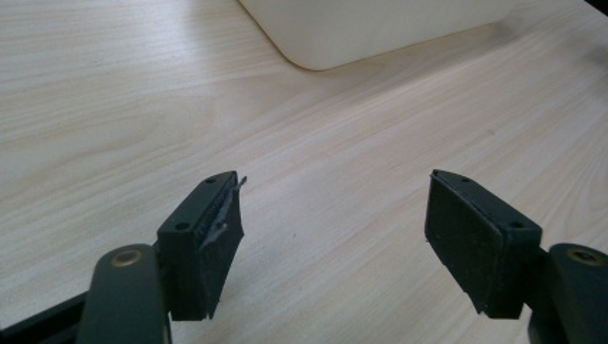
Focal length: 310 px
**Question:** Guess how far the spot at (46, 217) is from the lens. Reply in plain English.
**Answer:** Around 5.1 inches.

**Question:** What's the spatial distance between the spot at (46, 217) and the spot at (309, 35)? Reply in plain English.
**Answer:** Roughly 6.3 inches.

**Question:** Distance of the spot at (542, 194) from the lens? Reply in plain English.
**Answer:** That's 8.3 inches.

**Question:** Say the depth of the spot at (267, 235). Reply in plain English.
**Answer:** Maybe 5.8 inches.

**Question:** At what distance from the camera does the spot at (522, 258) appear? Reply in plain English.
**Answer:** Estimated at 2.6 inches.

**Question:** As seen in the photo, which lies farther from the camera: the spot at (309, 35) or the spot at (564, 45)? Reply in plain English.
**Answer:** I'd go with the spot at (564, 45).

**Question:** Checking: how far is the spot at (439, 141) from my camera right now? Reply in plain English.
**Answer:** 8.3 inches.

